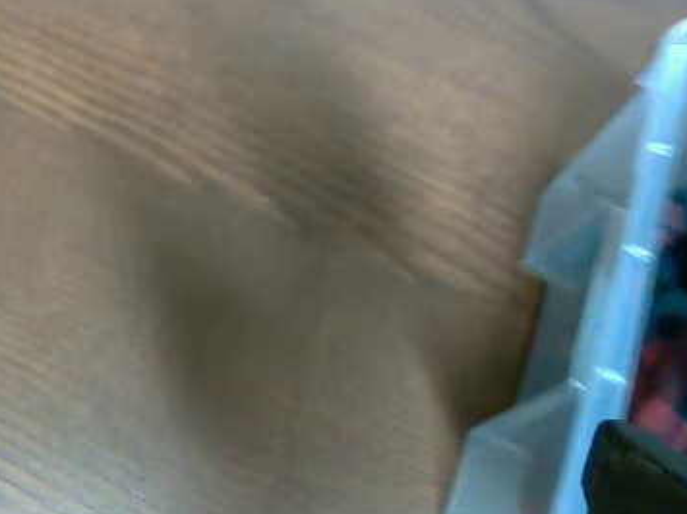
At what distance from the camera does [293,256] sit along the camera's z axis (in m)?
0.349

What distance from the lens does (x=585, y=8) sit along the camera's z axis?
47.8 cm

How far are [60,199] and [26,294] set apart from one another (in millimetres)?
54

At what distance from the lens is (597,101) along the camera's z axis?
0.449m

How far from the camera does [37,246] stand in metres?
0.310

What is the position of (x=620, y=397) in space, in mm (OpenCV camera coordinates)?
(90, 46, 218)

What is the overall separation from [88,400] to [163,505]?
61mm

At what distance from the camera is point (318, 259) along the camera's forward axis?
35.2 cm

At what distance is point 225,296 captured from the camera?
0.330 metres

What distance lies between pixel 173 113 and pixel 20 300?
136 millimetres

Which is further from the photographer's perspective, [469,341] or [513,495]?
[469,341]

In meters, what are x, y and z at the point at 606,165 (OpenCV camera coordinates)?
(0.142, -0.050, 0.358)

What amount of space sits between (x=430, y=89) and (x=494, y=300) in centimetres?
14.2

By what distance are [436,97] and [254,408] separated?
0.752 ft

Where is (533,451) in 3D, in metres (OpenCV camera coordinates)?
(0.078, 0.081, 0.275)

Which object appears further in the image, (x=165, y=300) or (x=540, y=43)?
(x=540, y=43)

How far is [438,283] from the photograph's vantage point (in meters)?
0.369

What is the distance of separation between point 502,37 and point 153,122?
250mm

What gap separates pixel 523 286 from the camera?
384 millimetres

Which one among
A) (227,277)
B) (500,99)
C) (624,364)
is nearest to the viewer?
(624,364)

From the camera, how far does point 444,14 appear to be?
0.439 m

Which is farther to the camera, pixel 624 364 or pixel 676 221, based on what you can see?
pixel 676 221

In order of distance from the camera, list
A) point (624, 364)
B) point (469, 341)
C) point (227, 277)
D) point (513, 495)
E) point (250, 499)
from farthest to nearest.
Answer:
point (469, 341) > point (227, 277) > point (250, 499) > point (513, 495) > point (624, 364)
